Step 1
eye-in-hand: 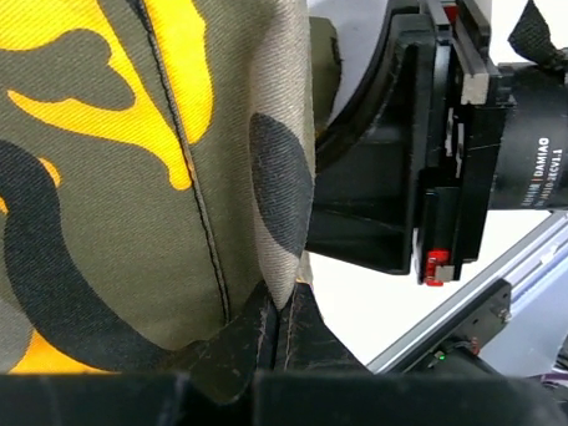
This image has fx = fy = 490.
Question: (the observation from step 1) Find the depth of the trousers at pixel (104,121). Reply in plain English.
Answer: About 13cm.

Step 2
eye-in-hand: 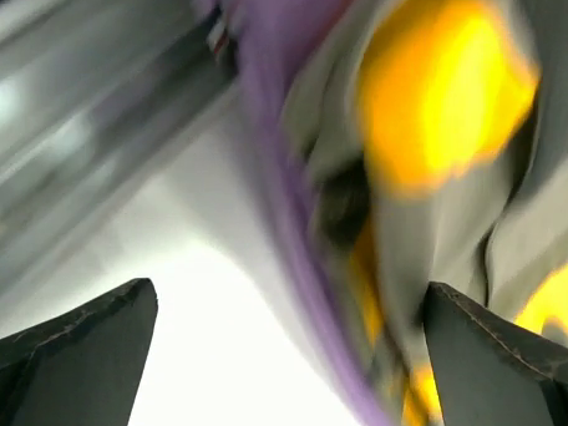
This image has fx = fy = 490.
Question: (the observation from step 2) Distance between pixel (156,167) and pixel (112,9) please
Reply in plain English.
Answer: That's roughly 5cm.

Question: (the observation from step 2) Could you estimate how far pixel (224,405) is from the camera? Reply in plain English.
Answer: The depth is 19cm.

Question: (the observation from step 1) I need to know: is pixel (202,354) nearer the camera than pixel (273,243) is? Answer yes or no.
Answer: yes

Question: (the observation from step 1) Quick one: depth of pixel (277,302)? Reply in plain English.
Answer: 12cm, roughly.

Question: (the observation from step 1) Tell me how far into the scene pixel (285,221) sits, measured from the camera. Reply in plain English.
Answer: The camera is 12cm from pixel (285,221).

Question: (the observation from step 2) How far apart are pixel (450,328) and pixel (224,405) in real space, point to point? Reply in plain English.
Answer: About 11cm apart.

